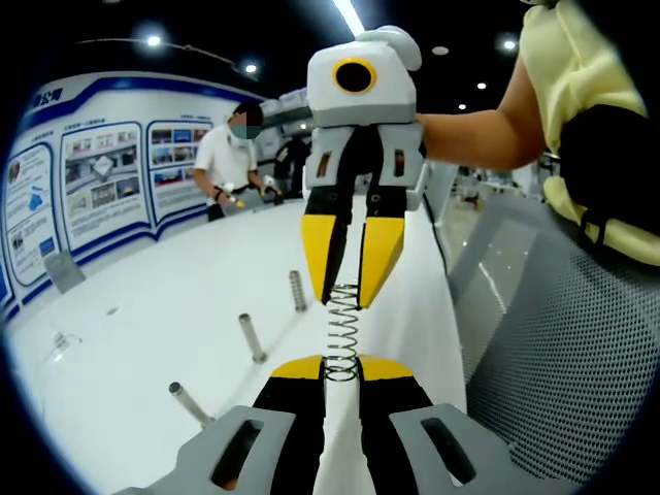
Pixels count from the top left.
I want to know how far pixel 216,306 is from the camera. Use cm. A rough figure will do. 31 cm
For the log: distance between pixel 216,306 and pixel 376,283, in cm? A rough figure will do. 30 cm
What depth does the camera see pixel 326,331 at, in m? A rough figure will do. 0.25 m
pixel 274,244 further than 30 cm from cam yes
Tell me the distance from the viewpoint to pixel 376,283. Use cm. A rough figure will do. 10 cm
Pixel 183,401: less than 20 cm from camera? yes
